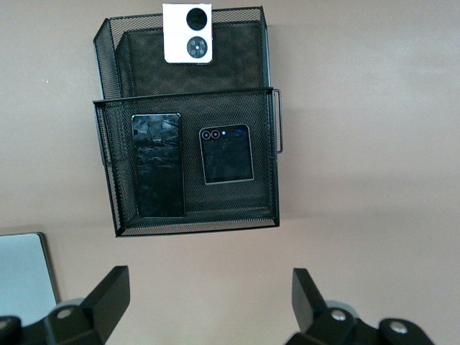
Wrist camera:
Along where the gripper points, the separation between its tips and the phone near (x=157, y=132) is 10 inches.
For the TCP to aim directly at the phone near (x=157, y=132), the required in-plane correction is 4 inches to the left and 4 inches up.
